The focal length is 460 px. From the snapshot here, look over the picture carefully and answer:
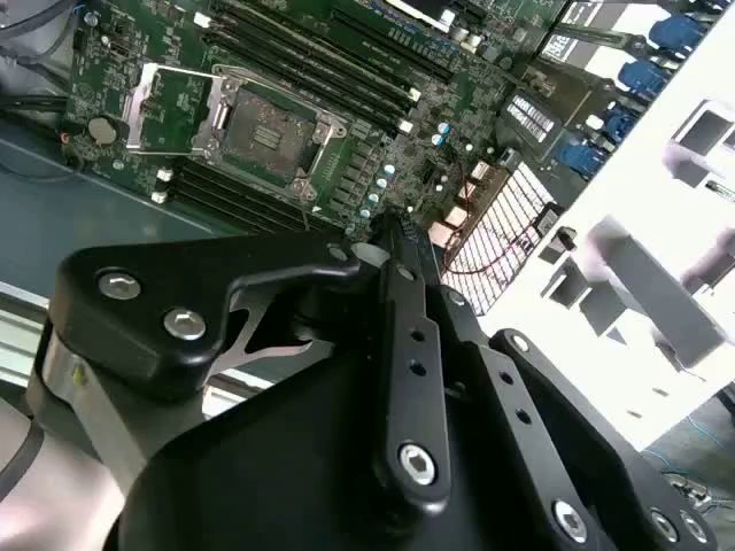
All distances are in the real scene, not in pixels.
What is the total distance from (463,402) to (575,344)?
0.416 m

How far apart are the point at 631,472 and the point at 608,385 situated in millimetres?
460

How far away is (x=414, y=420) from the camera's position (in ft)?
0.238

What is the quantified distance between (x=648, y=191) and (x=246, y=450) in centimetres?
40.0

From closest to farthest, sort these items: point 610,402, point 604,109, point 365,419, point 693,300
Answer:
point 365,419, point 604,109, point 693,300, point 610,402

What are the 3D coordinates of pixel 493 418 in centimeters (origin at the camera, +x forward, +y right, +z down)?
(8.5, 2.4, 2.7)

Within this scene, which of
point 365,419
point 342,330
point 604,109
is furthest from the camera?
point 604,109

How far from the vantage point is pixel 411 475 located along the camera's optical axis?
0.209 ft

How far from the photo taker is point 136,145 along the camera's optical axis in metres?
0.295

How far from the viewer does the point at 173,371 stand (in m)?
0.069

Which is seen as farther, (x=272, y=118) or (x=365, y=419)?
(x=272, y=118)

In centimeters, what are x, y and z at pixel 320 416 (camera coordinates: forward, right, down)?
(7.5, -0.7, 2.4)

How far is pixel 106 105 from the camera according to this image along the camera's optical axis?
0.333 m

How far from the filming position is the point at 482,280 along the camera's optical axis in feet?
0.891

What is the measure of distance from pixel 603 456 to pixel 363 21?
292 millimetres

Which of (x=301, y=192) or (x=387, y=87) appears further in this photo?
(x=301, y=192)

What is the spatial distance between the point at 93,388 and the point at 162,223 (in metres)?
0.311

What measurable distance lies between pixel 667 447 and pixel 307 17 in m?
2.137

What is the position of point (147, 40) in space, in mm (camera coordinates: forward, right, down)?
(309, -150, -159)

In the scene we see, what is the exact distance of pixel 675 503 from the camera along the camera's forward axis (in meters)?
0.085

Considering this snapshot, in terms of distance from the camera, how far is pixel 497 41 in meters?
0.299

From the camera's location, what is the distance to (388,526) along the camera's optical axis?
0.062m

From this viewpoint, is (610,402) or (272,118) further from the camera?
(610,402)
